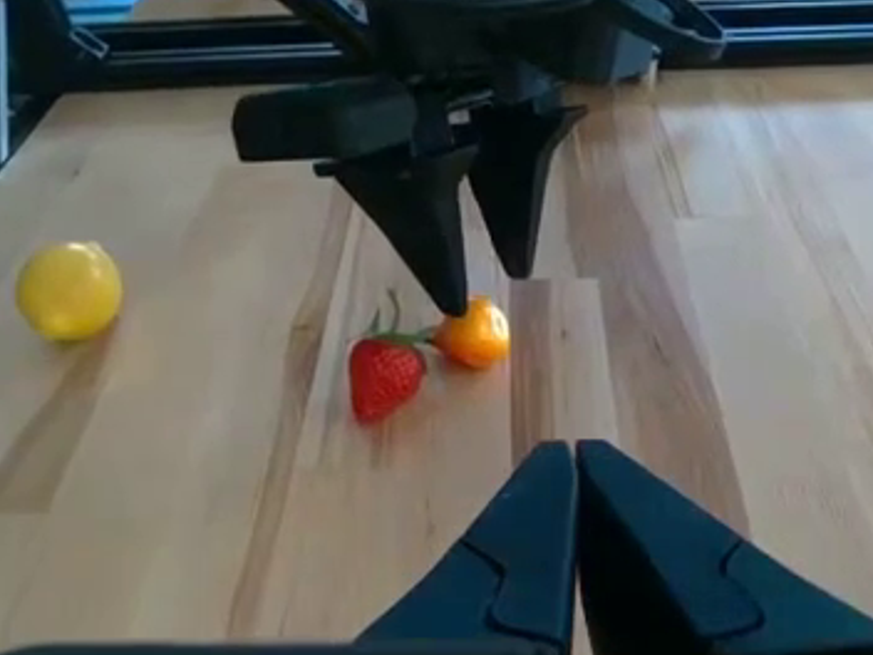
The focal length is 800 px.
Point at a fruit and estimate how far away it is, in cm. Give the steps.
Position in the image: (70, 279)
Edge pixels: (68, 244), (68, 341)
Size in pixels = 341 − 244 = 97 px
Actual size ≈ 4.5 cm
Depth = focal length × actual size / size in pixels = 800 × 4.5 / 97 = 37.1 cm
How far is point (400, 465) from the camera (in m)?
0.32
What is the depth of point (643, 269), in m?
0.41
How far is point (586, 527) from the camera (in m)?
0.09
